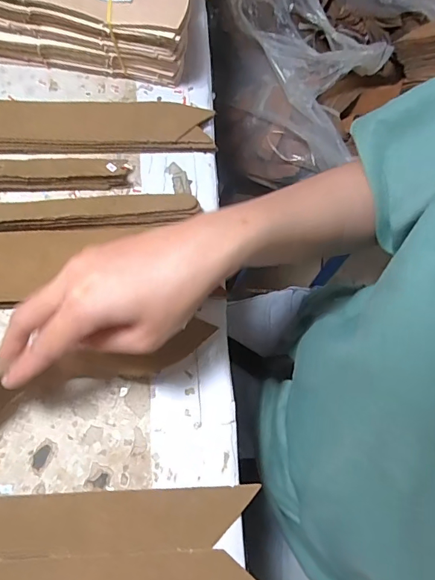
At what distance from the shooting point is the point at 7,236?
12.72 inches

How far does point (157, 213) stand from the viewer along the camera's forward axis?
0.340m

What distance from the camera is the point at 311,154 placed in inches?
22.33

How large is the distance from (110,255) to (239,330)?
0.277m

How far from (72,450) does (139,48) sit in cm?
31.9

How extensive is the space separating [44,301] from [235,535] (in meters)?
0.204

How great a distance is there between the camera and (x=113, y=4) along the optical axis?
13.03 inches

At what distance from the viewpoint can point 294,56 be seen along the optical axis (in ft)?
1.844

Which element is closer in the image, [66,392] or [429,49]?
[66,392]

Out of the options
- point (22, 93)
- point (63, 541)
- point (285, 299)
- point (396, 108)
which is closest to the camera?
point (63, 541)

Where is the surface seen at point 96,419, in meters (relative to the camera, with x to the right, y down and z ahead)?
(-0.090, 0.095, 0.309)

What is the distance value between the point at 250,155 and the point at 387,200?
305 millimetres

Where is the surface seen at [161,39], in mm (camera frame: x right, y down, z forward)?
(-45, -195, 340)

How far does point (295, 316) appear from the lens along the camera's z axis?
0.494 m

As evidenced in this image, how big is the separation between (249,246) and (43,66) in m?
0.289

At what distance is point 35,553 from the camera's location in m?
0.278

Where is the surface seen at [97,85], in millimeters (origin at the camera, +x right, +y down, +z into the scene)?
(-111, -186, 390)

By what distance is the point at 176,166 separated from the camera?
375 millimetres

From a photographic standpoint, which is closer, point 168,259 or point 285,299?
point 168,259

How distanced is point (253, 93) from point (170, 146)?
31.5 cm

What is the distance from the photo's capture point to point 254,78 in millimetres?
609

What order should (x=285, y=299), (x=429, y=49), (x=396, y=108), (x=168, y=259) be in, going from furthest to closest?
(x=429, y=49)
(x=285, y=299)
(x=396, y=108)
(x=168, y=259)

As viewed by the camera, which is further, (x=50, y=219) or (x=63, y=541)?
(x=50, y=219)
